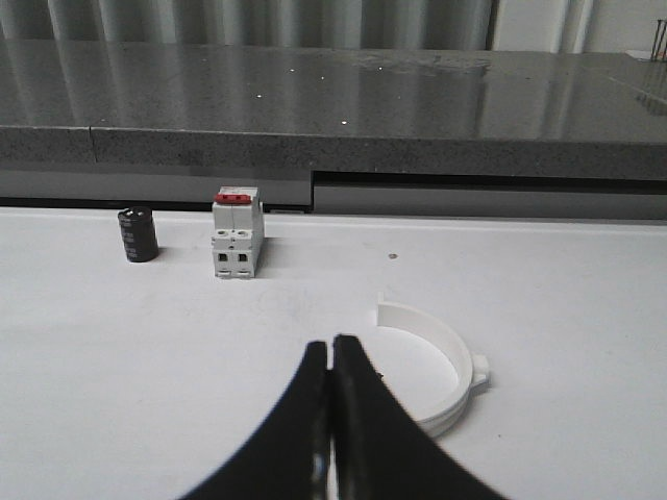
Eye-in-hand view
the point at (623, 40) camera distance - 106.3 cm
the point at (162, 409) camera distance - 33.3 cm
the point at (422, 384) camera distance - 35.5 cm
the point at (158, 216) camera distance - 57.9 cm
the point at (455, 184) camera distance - 57.8 cm
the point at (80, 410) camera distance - 33.1 cm
